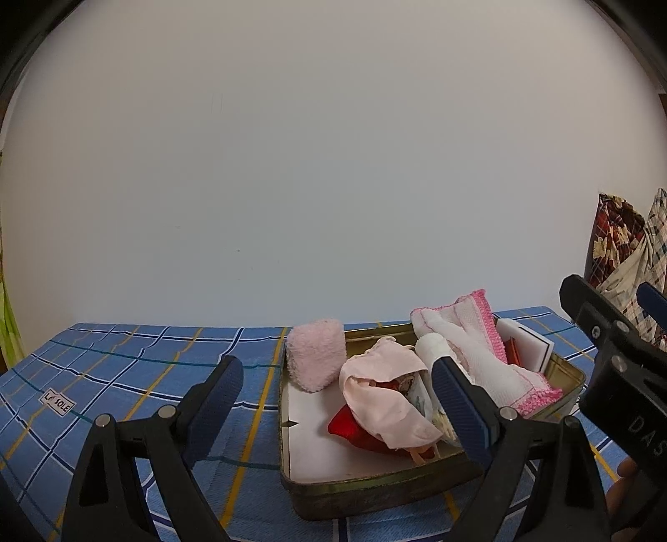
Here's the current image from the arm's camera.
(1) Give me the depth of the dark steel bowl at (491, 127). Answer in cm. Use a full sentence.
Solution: This photo doesn't show any dark steel bowl.
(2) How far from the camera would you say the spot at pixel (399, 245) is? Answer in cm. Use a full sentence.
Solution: From the viewpoint of this photo, the spot at pixel (399, 245) is 40.3 centimetres away.
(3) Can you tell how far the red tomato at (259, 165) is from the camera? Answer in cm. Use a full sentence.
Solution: The camera can't see the red tomato from here.
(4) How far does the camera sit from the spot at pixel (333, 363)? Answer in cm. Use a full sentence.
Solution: Measured from the camera, the spot at pixel (333, 363) is 25.5 centimetres away.
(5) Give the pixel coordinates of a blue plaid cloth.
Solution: (125, 367)
